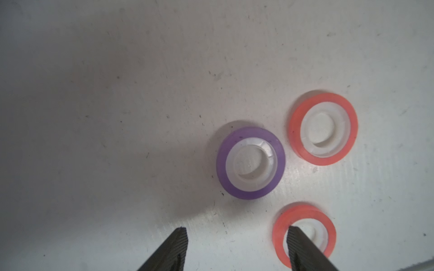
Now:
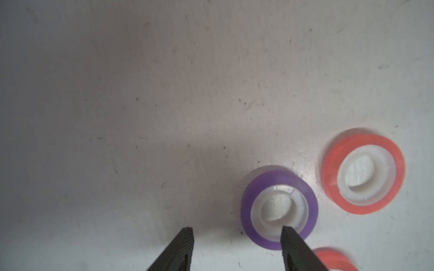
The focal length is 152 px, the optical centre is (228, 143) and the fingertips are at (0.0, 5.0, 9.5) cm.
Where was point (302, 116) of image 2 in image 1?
[266, 83]
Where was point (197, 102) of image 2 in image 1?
[172, 77]
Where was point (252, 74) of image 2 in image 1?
[218, 48]
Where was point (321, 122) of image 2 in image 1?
[283, 87]
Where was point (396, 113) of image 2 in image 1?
[347, 74]
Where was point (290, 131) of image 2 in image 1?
[257, 97]
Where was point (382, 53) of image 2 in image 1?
[329, 22]
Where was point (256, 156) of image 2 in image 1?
[229, 121]
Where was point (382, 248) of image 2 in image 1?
[349, 197]
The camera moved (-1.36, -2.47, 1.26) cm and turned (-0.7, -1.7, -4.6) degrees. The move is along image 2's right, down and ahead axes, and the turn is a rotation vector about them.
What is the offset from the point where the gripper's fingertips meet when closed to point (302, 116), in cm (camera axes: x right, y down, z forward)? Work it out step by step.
In image 1: (266, 83)
Lens distortion: small, but non-square pixels can throw off triangulation
Estimated depth ≈ 10.0 cm
Right of the camera = (x - centre x) * depth / focal length = (302 - 228) * 10.0 / 152 = 4.9 cm
Down from the camera = (y - centre y) * depth / focal length = (116 - 143) * 10.0 / 152 = -1.8 cm
From the fingertips = (right, down, depth) - fingertips = (4.9, -1.8, 10.0) - (0.0, 5.0, 9.5) = (4.9, -6.8, 0.5) cm
Between the fingers? no
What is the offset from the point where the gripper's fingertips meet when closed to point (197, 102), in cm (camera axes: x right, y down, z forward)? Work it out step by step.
In image 1: (172, 77)
Lens distortion: small
With the camera's turn undone = (172, 77) rotated by (0.7, 1.7, 4.6) degrees = (182, 71)
Parallax in y = 71 - 102 = -31 px
Pixels from centre = 71 - 143 = -72 px
Depth = (focal length * move down - pixels from centre * move ahead) / parallax = (152 * (-2.47) - (-72) * 1.26) / (-31) = (-375.44 - (-90.72)) / (-31) = -284.72 / (-31) = 9.2 cm
Right of the camera = (x - centre x) * depth / focal length = (197 - 228) * 9.2 / 152 = -1.9 cm
Down from the camera = (y - centre y) * depth / focal length = (102 - 143) * 9.2 / 152 = -2.5 cm
From the fingertips = (right, down, depth) - fingertips = (-1.9, -2.5, 9.2) - (0.0, 5.0, 9.5) = (-1.9, -7.5, -0.3) cm
Between the fingers? no
